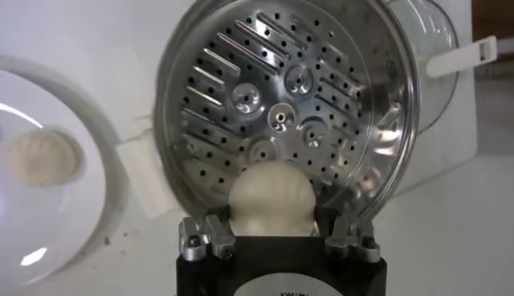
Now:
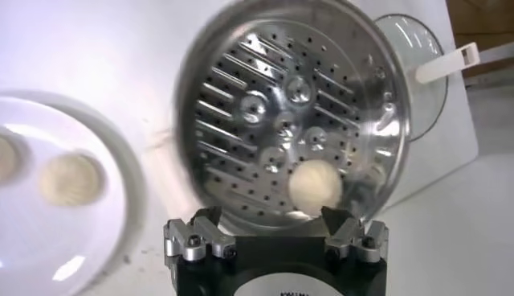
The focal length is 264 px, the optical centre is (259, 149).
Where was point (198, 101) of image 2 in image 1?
[186, 86]
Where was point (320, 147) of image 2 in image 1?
[317, 144]
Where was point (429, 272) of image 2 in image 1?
[414, 276]
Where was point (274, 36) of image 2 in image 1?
[276, 15]
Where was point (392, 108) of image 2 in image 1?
[398, 108]
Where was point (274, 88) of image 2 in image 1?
[272, 76]
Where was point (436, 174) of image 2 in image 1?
[431, 171]
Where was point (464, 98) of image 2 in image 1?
[472, 94]
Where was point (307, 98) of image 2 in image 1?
[307, 89]
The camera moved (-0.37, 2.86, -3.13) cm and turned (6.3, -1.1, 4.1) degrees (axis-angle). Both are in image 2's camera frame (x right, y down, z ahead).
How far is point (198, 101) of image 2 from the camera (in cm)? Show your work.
Same point in image 1: (186, 86)
Lens distortion: small
Without the rotation = (186, 86) rotated by (-6.3, 1.1, -4.1) degrees = (190, 121)
Shift in y = 121 - 101 = 20 px
Pixels from centre = 121 - 149 = -28 px
Depth = (focal length × move down - pixels from centre × move ahead) / shift = (264 × 2.86 - (-28) × (-3.13)) / 20 = (755.04 - 87.64) / 20 = 667.4 / 20 = 33.4 cm
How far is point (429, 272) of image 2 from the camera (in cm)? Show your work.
Same point in image 1: (414, 276)
Lens distortion: small
Without the rotation = (414, 276) rotated by (-6.3, 1.1, -4.1) degrees = (441, 303)
Shift in y = 303 - 272 = 31 px
Pixels from centre = 303 - 149 = 154 px
Depth = (focal length × move down - pixels from centre × move ahead) / shift = (264 × 2.86 - 154 × (-3.13)) / 31 = (755.04 - (-482.02)) / 31 = 1237.06 / 31 = 39.9 cm
